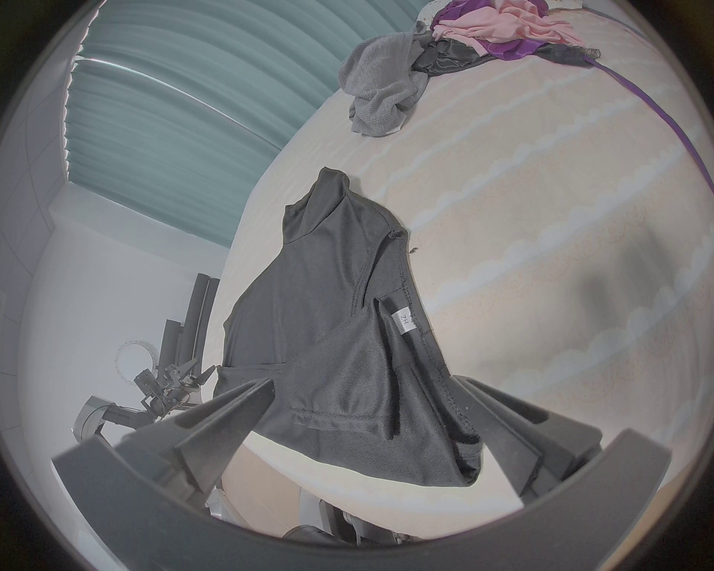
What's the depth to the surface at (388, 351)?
14.7 cm.
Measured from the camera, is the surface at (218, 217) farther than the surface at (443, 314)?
Yep.
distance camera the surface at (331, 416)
15.7 cm.
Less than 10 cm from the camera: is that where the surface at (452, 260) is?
Nope.
